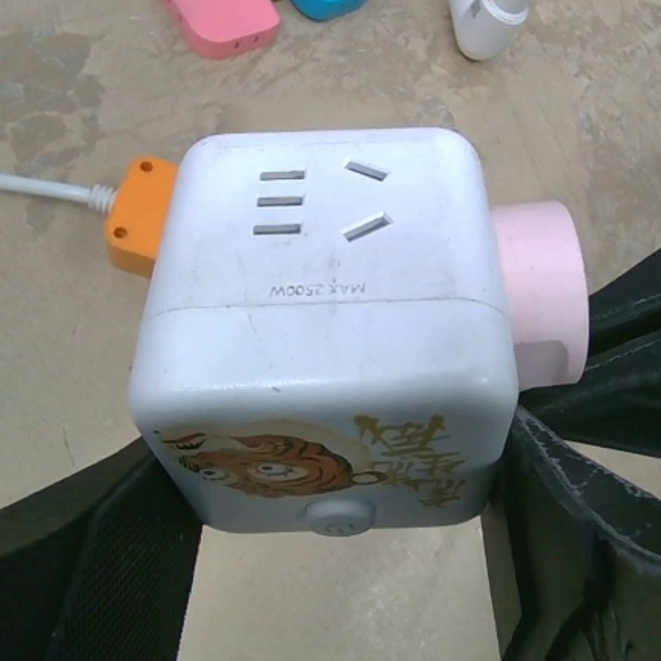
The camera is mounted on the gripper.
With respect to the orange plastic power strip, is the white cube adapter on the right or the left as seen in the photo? right
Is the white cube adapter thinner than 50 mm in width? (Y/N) N
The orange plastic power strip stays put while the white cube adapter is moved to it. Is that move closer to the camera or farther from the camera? farther
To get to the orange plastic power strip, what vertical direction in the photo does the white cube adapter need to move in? up
